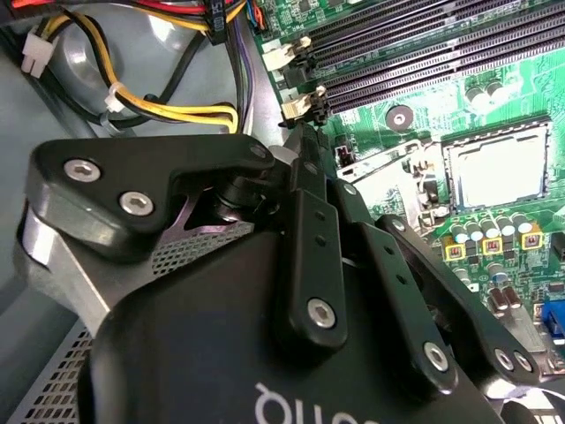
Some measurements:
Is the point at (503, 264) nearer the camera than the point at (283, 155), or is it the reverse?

Comparing the point at (503, 264) with the point at (283, 155), the nearer to the camera is the point at (283, 155).

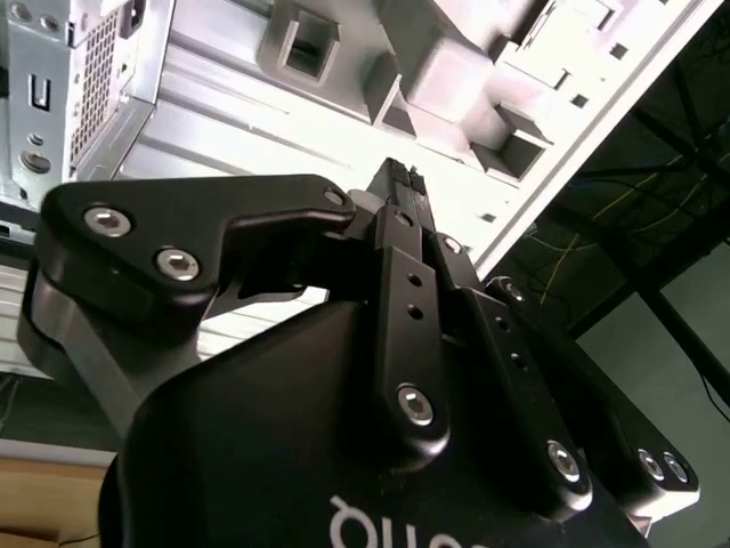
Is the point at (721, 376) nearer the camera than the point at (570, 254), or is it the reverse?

Comparing the point at (721, 376) with the point at (570, 254), the nearer to the camera is the point at (721, 376).

